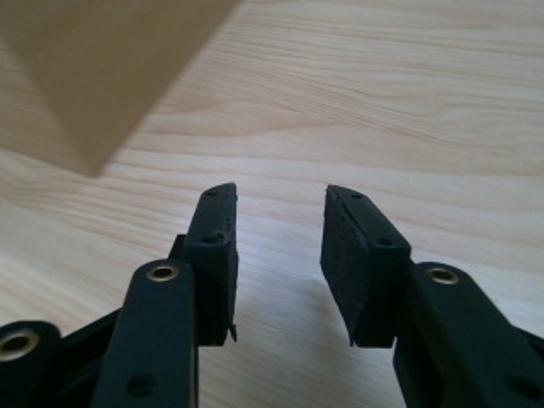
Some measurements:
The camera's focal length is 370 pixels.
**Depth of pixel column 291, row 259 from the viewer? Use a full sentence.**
Pixel column 291, row 259 is at a depth of 12.7 cm.

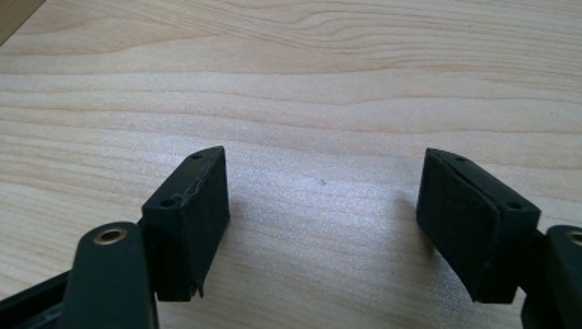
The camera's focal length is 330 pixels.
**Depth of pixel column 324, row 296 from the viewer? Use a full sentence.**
Pixel column 324, row 296 is at a depth of 9.5 cm.

